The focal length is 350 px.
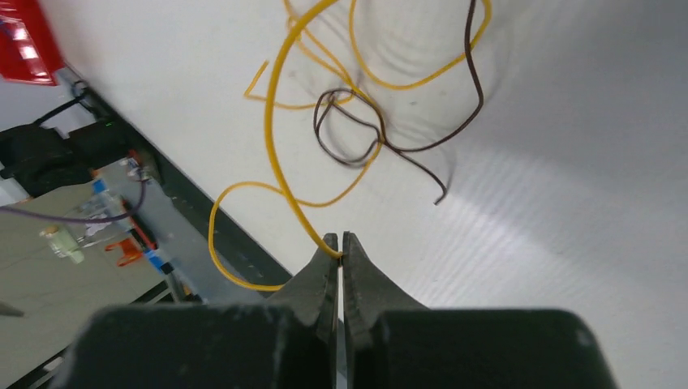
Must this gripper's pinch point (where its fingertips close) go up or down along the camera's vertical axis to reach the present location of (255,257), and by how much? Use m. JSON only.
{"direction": "down", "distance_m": 0.064}

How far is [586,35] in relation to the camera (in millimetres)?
113

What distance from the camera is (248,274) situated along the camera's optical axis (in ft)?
1.61

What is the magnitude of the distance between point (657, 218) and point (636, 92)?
4.9 centimetres

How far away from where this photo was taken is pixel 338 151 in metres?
0.23

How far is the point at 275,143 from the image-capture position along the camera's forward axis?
0.884 feet

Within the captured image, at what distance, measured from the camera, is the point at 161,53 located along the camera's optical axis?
317 millimetres

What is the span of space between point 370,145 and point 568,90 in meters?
0.10

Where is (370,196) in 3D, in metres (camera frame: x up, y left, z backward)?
(-0.003, -0.020, -0.228)

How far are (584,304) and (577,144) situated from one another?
8.3 centimetres

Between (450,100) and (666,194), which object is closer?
(666,194)

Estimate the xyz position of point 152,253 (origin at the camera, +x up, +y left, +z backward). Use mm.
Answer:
(-164, 501, -926)

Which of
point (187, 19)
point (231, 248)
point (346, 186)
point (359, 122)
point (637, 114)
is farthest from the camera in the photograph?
point (231, 248)

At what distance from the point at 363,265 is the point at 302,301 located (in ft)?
0.10

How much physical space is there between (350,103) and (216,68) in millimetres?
134

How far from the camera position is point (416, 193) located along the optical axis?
199mm

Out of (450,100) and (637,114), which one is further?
(450,100)

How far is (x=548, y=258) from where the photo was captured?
0.538 feet

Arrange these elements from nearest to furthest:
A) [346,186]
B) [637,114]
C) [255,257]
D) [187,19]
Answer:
[637,114]
[346,186]
[187,19]
[255,257]

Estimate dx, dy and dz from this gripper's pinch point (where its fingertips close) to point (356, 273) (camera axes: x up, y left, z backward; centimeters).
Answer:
(-0.4, -0.6, 5.5)

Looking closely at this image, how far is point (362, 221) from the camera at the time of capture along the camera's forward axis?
247 mm

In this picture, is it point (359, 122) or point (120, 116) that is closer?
point (359, 122)

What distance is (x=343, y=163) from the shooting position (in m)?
0.23

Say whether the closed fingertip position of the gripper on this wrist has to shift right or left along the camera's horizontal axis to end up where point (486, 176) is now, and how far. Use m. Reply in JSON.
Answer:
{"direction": "right", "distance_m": 0.071}

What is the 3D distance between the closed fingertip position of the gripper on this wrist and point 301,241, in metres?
0.18

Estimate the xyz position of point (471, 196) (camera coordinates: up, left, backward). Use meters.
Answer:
(-0.002, -0.067, -0.175)

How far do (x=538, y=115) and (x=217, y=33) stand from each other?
215 millimetres
